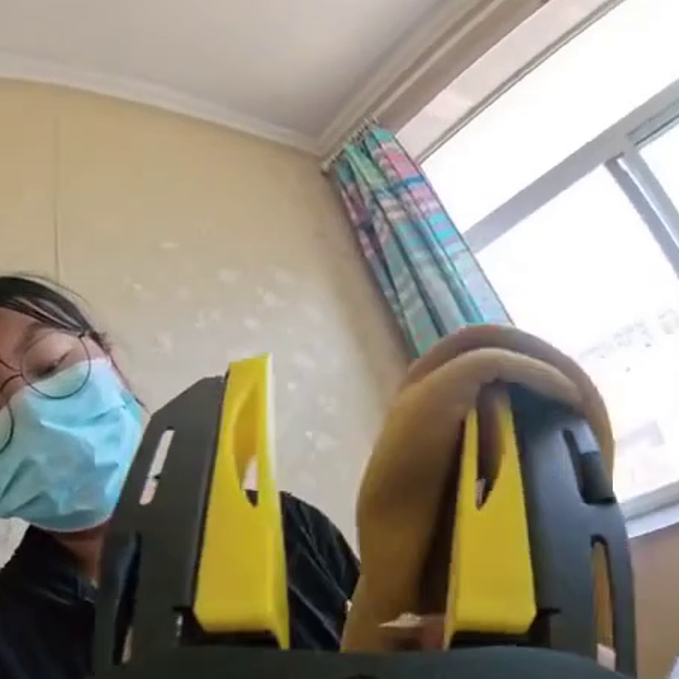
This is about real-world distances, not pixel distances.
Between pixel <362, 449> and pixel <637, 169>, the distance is 1.449 meters.
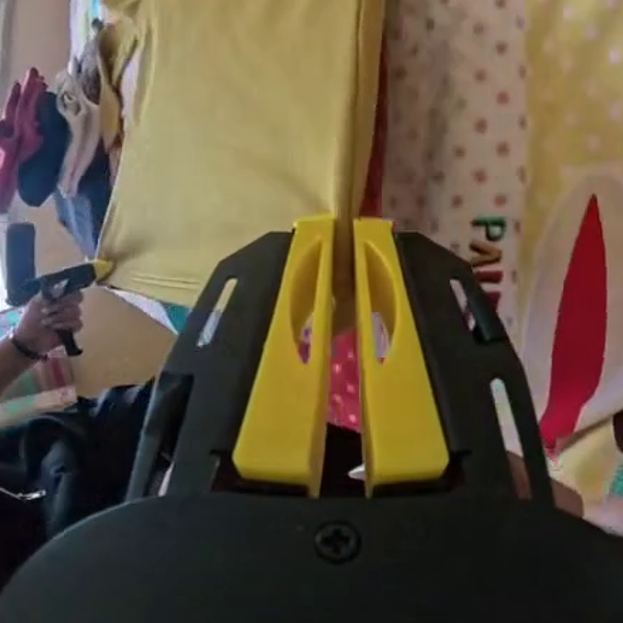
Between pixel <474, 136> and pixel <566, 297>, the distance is 0.105 meters.
